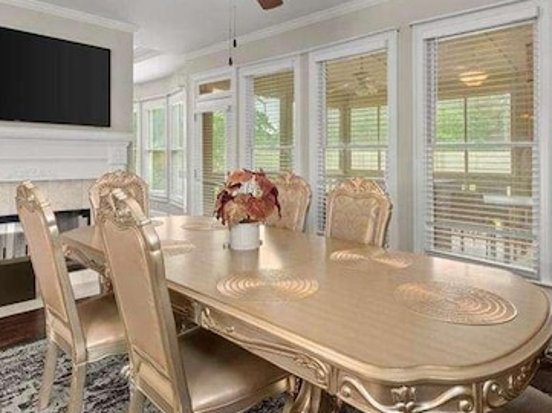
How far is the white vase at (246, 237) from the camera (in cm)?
224.8
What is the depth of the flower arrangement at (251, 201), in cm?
217.8
